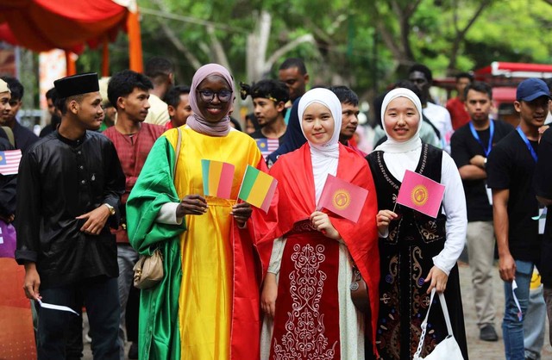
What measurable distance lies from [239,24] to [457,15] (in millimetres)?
7028

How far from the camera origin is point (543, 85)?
20.4ft

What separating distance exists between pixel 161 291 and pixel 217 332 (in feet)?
1.30

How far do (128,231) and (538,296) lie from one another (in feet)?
11.2

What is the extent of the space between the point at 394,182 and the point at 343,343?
3.25ft

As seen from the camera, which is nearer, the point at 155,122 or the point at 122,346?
the point at 122,346

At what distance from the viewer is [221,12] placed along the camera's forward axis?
23422 millimetres

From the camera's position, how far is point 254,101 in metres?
7.69

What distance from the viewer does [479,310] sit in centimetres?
831

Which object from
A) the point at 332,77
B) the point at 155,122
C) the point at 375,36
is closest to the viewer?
the point at 155,122

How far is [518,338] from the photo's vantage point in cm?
647

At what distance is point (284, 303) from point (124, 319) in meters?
2.55

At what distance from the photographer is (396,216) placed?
5203mm

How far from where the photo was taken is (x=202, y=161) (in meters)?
4.91

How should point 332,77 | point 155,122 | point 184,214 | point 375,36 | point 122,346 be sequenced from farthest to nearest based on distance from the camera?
1. point 332,77
2. point 375,36
3. point 155,122
4. point 122,346
5. point 184,214

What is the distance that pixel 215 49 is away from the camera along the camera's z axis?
30.4 metres

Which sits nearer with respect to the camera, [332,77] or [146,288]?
[146,288]

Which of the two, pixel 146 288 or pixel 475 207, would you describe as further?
pixel 475 207

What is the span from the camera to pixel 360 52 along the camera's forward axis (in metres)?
32.2

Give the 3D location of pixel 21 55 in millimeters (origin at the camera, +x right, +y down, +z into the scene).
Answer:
(-6479, -3168, 22953)

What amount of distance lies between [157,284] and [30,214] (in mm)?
875

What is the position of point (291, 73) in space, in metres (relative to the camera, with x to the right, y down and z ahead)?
(0.14, -1.01, 8.60)

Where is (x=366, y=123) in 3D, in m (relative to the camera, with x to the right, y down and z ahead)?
(2.91, -1.81, 28.88)
